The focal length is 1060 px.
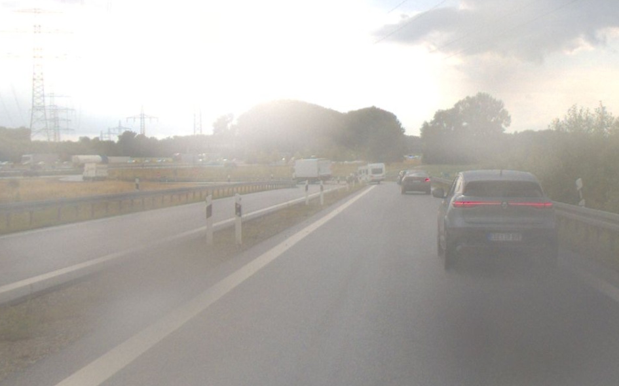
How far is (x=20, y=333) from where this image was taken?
1045cm

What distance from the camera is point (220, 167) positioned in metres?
22.9

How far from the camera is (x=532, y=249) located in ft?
49.0

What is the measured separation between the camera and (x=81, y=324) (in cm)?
1110

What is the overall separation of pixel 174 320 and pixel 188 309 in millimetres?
899

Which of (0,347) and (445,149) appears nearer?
(0,347)

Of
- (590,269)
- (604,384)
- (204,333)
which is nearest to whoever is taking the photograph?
(604,384)

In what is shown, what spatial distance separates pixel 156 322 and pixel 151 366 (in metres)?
2.14

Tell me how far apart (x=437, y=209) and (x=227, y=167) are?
8.52 meters

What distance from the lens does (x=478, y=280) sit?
1492cm

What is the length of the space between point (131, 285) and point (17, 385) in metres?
7.65

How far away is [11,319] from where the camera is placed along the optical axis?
11.7m

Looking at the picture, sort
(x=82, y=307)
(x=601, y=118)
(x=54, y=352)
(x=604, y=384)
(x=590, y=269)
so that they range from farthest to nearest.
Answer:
(x=601, y=118) → (x=590, y=269) → (x=82, y=307) → (x=54, y=352) → (x=604, y=384)

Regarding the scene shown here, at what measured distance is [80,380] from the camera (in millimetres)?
7894

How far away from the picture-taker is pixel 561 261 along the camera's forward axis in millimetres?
14891

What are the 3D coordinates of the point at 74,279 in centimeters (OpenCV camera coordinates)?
(-335, 119, 1583)

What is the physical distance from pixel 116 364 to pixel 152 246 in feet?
46.6

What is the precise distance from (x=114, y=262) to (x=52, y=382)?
11.1m

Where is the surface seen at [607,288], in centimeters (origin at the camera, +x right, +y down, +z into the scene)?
(392, 121, 1365)

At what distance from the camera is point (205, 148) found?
912 inches

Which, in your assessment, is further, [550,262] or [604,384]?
[550,262]

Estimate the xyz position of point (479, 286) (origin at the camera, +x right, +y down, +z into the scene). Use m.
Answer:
(2.42, 1.28, 14.93)

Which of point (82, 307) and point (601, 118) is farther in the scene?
point (601, 118)
